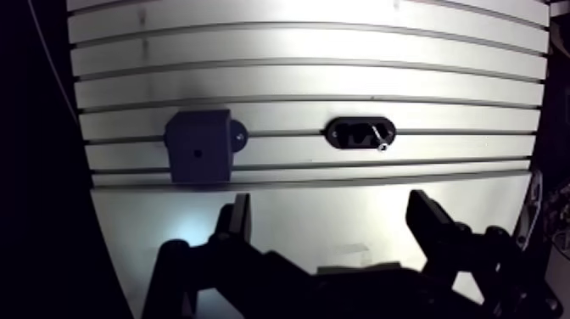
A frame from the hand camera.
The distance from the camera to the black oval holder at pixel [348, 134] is 0.441 m.
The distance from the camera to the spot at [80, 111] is 0.428 m.
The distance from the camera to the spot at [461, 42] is 0.408 m.
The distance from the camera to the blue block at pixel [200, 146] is 0.382 m.
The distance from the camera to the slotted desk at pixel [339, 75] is 0.425 m.
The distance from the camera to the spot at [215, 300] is 0.554 m.
